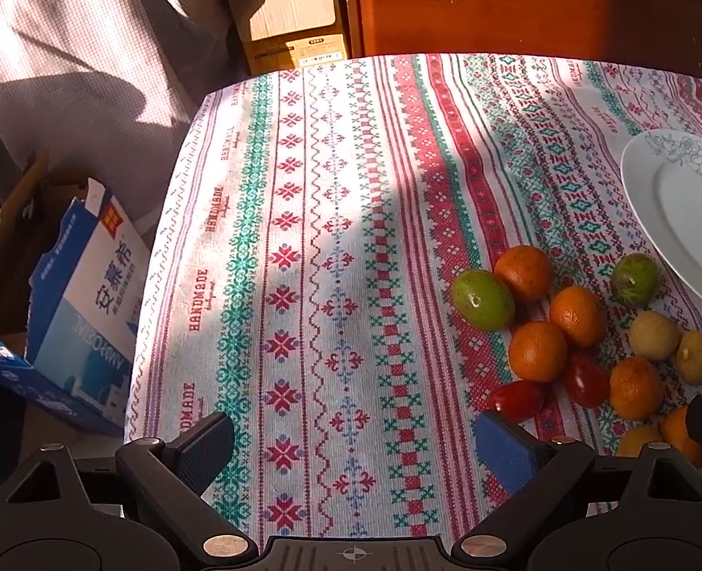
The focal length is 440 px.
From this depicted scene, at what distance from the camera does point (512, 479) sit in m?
0.103

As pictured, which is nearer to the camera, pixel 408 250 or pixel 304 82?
pixel 408 250

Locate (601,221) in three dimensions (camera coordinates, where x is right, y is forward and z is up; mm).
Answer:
(162, 252, 44)

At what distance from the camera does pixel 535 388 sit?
0.606ft

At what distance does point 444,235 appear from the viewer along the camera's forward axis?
10.07 inches

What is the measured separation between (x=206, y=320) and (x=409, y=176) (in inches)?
6.05

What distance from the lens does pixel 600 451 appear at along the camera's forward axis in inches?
6.79

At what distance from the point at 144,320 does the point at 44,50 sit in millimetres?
363

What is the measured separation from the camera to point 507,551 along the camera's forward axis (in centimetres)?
5.6

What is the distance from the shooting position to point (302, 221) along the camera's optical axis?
0.879 ft

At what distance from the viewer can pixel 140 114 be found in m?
0.451

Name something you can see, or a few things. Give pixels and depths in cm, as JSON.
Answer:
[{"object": "tomato", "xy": [515, 399], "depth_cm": 18.2}, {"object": "blue carton", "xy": [84, 305], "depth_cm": 41.7}, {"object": "cardboard box", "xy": [290, 31], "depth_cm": 46.0}]

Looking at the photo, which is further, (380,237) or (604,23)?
(604,23)

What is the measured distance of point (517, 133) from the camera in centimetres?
30.0

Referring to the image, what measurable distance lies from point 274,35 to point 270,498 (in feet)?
1.608

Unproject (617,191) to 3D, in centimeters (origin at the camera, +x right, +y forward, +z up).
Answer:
(18.7, 26.5, 6.9)

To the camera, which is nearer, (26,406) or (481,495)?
(481,495)

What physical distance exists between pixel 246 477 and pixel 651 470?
0.542 ft
